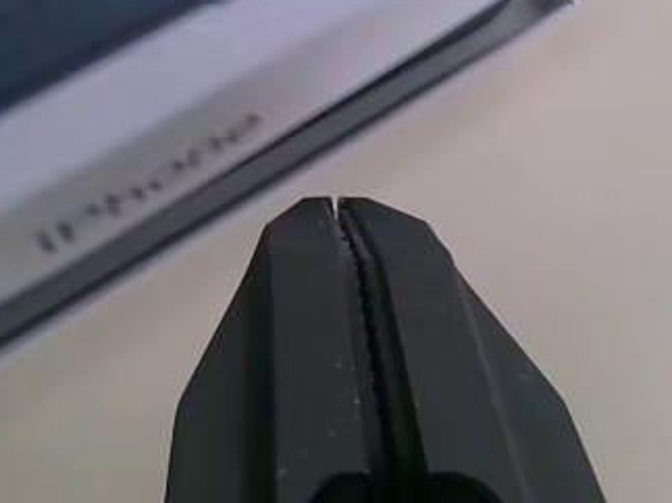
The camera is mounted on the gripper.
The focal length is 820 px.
- the spot at x=78, y=67 depth: 4 inches
- the spot at x=546, y=408 camera depth: 3 inches
- the spot at x=311, y=316 z distance from camera: 3 inches
- distance from camera to the spot at x=188, y=408: 3 inches
